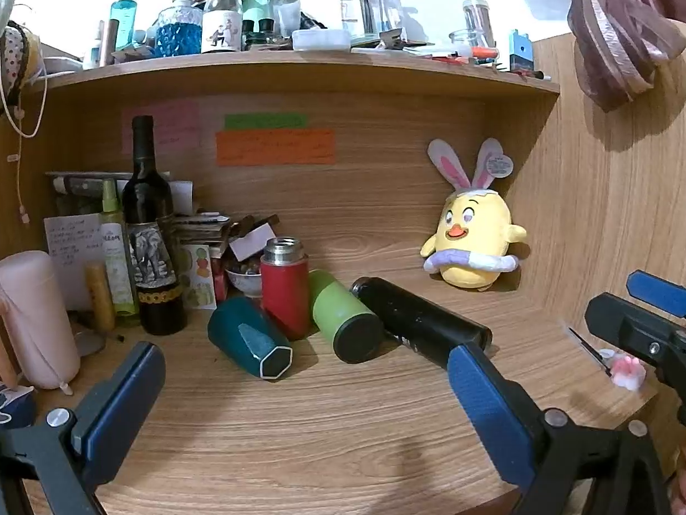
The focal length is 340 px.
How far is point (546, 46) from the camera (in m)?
0.376
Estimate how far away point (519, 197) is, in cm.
52.7
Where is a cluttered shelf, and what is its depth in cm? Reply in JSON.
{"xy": [307, 67], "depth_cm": 36.6}
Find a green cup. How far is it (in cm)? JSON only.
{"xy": [344, 316], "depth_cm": 37.7}
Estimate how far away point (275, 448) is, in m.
0.261
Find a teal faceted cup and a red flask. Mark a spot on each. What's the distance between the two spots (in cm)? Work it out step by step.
Teal faceted cup: pixel (249, 344), depth ≈ 34.3 cm
Red flask: pixel (284, 294), depth ≈ 41.6 cm
Offset across the image ≈ 5.4 cm
Depth offset = 41.6 - 34.3 = 7.3 cm
Distance = sqrt(offset across the image^2 + depth offset^2) = sqrt(5.4^2 + 7.3^2) = 9.1 cm
